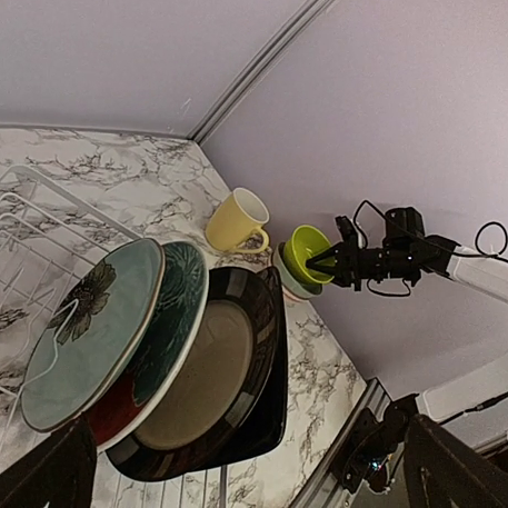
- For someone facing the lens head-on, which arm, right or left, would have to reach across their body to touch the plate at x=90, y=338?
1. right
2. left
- 2
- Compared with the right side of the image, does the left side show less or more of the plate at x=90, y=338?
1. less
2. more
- 2
